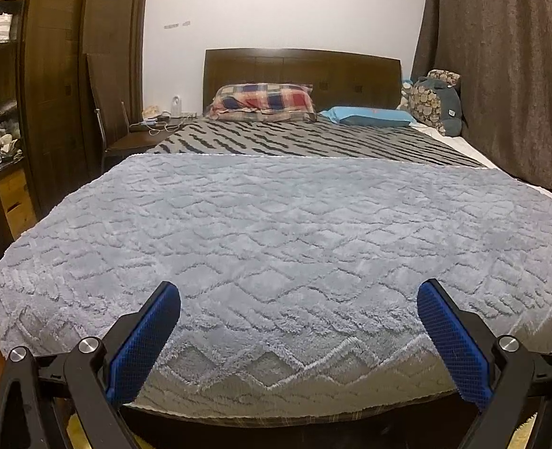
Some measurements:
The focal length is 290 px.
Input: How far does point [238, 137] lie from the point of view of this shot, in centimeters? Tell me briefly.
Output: In camera coordinates, point [238, 137] has a depth of 135 cm.
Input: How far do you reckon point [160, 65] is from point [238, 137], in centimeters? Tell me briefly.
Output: The vector from point [160, 65] to point [238, 137] has a length of 124 cm.
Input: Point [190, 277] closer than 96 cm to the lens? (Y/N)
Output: Y
